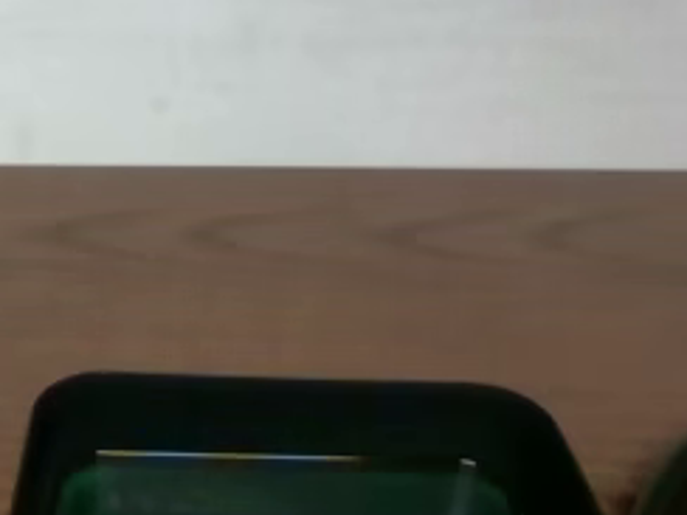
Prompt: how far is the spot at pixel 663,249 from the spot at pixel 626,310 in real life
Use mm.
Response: 85

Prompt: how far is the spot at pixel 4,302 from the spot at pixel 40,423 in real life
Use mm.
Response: 144

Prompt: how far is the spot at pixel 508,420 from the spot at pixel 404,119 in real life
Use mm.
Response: 308

